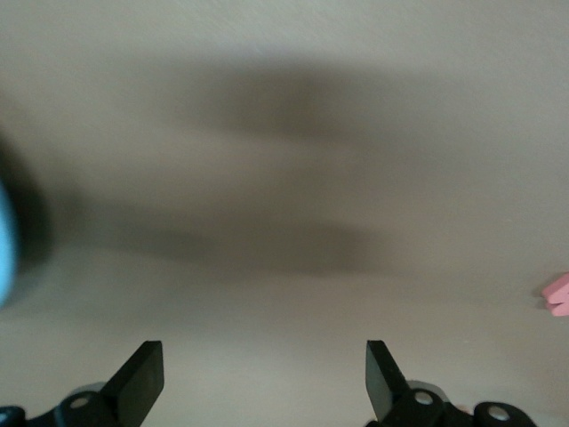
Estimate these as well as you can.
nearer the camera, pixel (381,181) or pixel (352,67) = pixel (352,67)
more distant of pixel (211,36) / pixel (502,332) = pixel (502,332)
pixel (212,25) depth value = 16.9 centimetres
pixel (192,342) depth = 26.9 centimetres
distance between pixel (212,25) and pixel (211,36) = 0.5 centimetres
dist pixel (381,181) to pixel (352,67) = 6.8 centimetres
